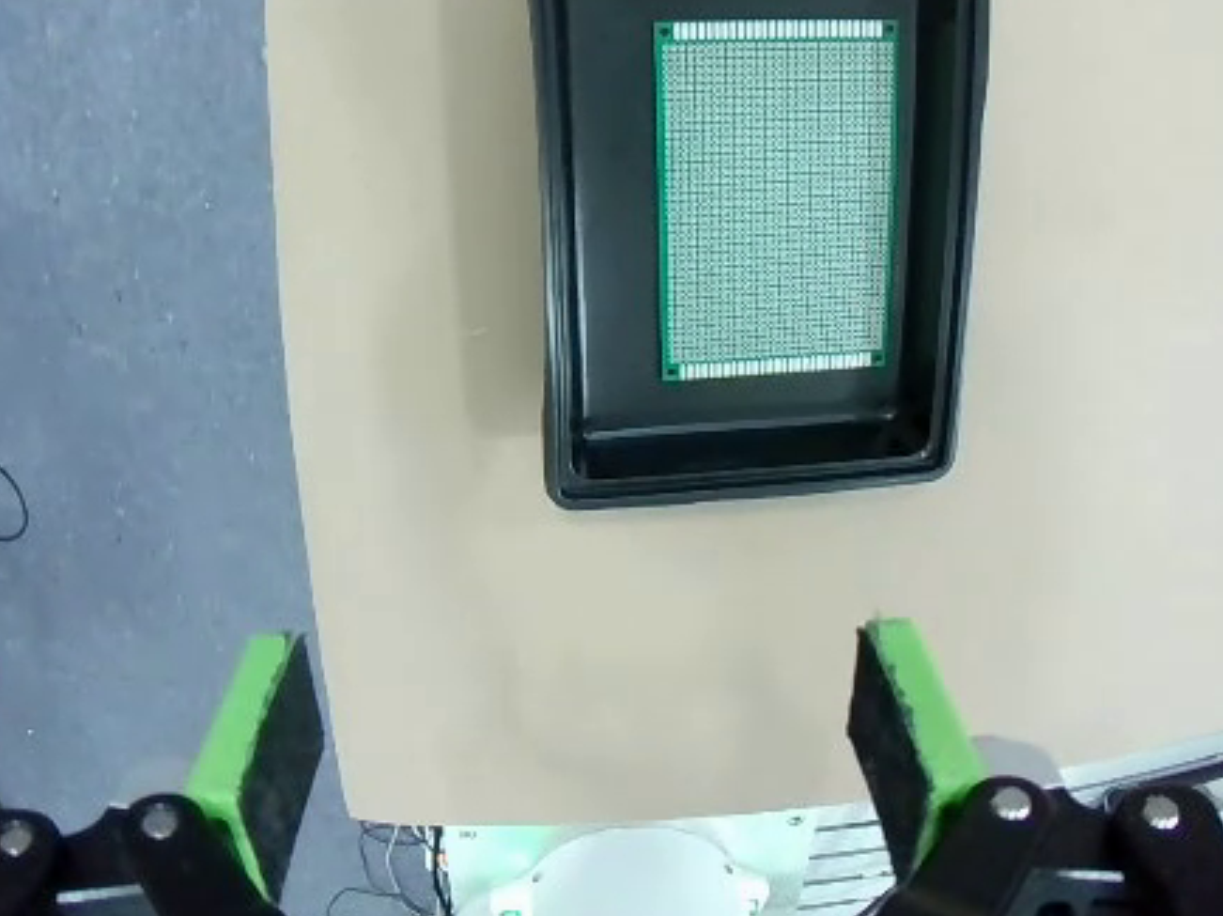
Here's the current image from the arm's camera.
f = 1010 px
Tell me how wide the BCB is. Answer in metres. Leave out the unit. 0.081
depth of the BCB
Answer in metres. Leave out the unit. 0.325
how long is the BCB actually, not in the image
Answer in metres. Leave out the unit. 0.118
